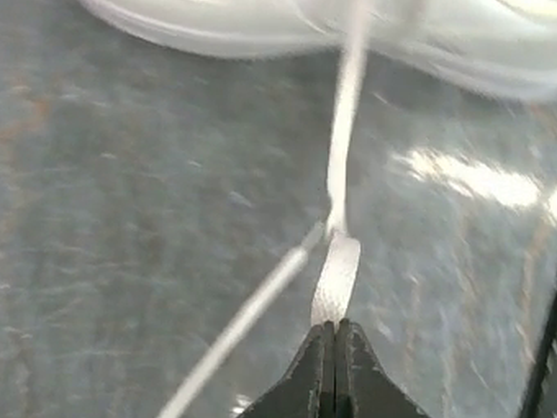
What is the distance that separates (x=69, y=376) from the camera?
1.118 ft

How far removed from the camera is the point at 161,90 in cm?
35.8

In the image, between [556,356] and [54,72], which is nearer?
[556,356]

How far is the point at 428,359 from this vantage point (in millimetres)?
337

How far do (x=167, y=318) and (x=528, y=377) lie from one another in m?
0.198

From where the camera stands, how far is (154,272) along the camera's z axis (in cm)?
34.6

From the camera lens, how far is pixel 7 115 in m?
0.358

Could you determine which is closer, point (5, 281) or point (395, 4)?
point (395, 4)

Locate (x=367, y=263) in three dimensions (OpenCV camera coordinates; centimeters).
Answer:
(4.8, 2.9, 34.4)

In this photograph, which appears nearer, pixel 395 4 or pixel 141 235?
pixel 395 4

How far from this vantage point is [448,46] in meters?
0.303

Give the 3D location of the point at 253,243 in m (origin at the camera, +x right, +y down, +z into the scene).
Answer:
(-0.013, 0.019, 0.347)

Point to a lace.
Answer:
[338,274]

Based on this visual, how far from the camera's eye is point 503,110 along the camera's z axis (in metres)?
0.352

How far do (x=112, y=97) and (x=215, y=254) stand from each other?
10.1cm

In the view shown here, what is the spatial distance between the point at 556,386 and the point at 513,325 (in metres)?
0.041

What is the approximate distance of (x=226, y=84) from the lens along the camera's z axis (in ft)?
1.174

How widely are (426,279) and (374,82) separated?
0.366 ft
